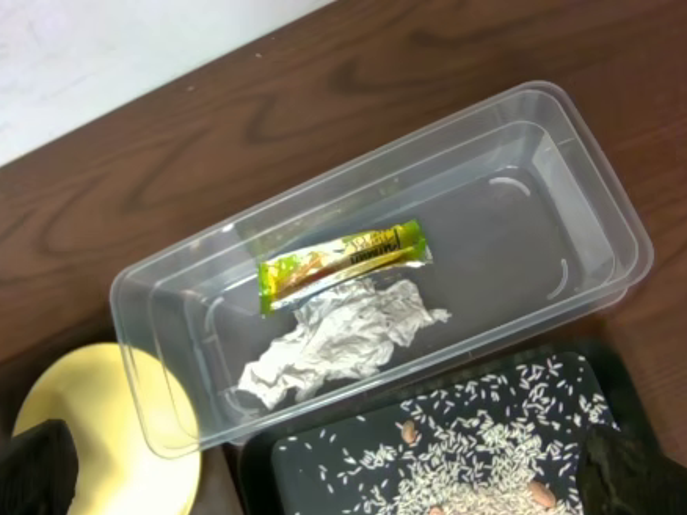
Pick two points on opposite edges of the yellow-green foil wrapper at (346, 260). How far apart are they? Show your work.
Actual size ≈ 13.3 cm
Edge pixels: (259, 289), (424, 236)
Size in pixels = √((424 − 259)² + (289 − 236)²) = 173 px
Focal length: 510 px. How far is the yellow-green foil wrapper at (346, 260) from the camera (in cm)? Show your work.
Depth = focal length × actual size / size in pixels = 510 × 13.3 / 173 = 39.2 cm
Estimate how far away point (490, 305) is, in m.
0.374
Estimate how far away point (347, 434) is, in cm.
39.1
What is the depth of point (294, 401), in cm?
38.8
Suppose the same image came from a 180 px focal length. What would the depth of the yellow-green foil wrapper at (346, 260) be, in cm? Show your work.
Depth = focal length × actual size / size in pixels = 180 × 13.3 / 173 = 13.8 cm
